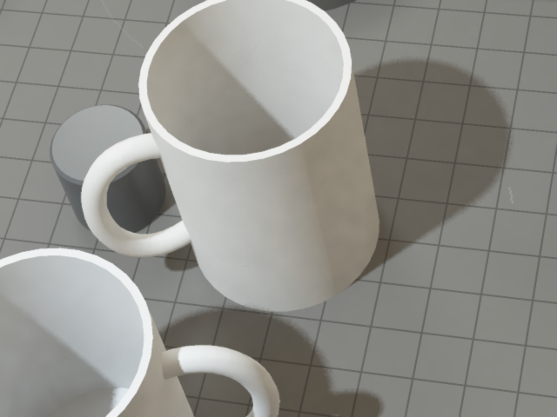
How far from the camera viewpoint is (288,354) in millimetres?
691

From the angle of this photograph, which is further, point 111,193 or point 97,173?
point 111,193

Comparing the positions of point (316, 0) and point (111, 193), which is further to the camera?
point (316, 0)

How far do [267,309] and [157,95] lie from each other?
0.11 m

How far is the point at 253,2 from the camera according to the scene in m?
0.66

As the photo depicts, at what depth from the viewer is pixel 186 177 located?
2.080 feet

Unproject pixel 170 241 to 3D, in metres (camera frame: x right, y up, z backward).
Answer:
(-0.045, -0.014, -0.695)

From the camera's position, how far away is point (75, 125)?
71.8 centimetres

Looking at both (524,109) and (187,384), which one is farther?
(524,109)

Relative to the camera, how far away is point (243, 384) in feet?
1.96

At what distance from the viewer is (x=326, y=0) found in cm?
78.4

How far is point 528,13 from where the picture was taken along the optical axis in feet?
2.53

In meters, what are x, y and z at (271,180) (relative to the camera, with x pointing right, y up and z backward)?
(-0.003, 0.011, -0.621)

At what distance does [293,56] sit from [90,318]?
13.7 centimetres

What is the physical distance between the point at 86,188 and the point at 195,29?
76 mm

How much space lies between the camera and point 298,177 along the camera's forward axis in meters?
0.63

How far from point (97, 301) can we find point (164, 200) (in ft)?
0.40

